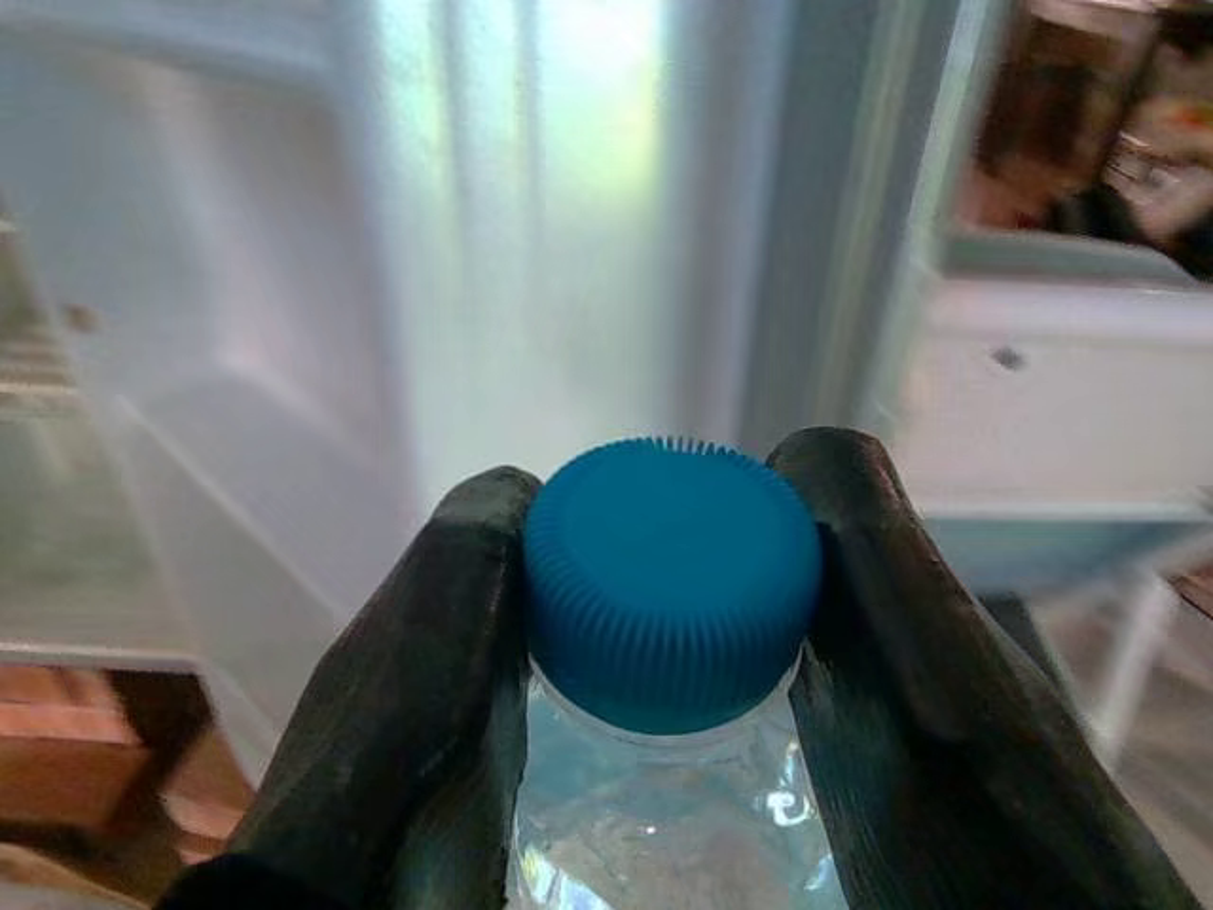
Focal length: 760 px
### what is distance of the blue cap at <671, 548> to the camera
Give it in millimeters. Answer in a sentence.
The blue cap at <671, 548> appears at a camera distance of 72 millimeters.

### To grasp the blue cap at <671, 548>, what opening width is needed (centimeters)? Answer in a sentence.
A grasp on the blue cap at <671, 548> requires a jaw opening of about 2.7 centimeters.

